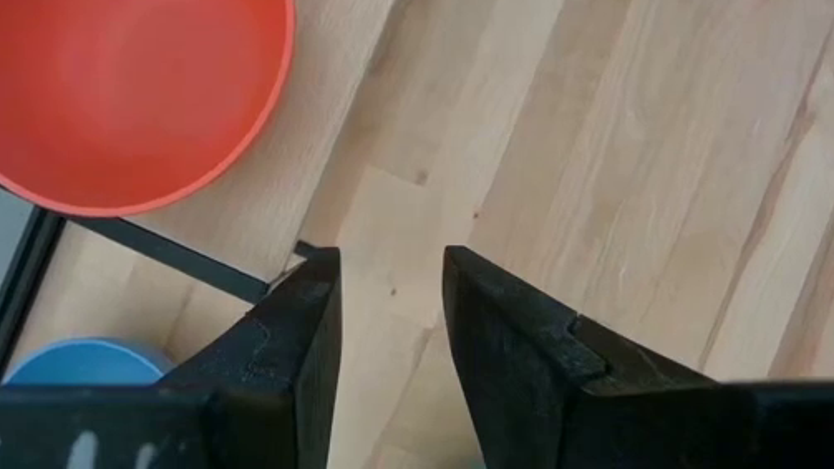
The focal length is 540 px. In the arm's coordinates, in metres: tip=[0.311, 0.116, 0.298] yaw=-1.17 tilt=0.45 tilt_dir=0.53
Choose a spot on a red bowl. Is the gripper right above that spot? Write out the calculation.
Red bowl: at (115, 22)
Going straight down, the gripper lands at: (389, 238)
Gap right in the image ≈ -0.135 m
Gap up in the image ≈ 0.110 m
Image right, in the arm's axes = (cos(yaw), sin(yaw)) = (cos(-1.17), sin(-1.17)) = (0.390, -0.921)
Image up, in the arm's axes = (-sin(yaw), cos(yaw)) = (0.921, 0.390)
Move = gap right × image right + gap up × image up = -0.135 × (0.390, -0.921) + 0.110 × (0.921, 0.390) = (0.049, 0.167) m
Goal = tip + move = (0.311, 0.116) + (0.049, 0.167) = (0.360, 0.283) m
Distance to move = √(0.049² + 0.167²) = 0.174 m
Lined up (within 0.02 m)? 0.174 ≥ 0.02, so no
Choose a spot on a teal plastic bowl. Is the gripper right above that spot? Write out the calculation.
Teal plastic bowl: at (82, 362)
Going straight down, the gripper lands at: (389, 238)
Gap right in the image ≈ -0.206 m
Gap up in the image ≈ -0.081 m
Image right, in the arm's axes = (cos(yaw), sin(yaw)) = (cos(-1.17), sin(-1.17)) = (0.390, -0.921)
Image up, in the arm's axes = (-sin(yaw), cos(yaw)) = (0.921, 0.390)
Move = gap right × image right + gap up × image up = -0.206 × (0.390, -0.921) + (-0.081) × (0.921, 0.390) = (-0.155, 0.158) m
Goal = tip + move = (0.311, 0.116) + (-0.155, 0.158) = (0.156, 0.274) m
Distance to move = √((-0.155)² + 0.158²) = 0.221 m
Lined up (within 0.02 m)? 0.221 ≥ 0.02, so no
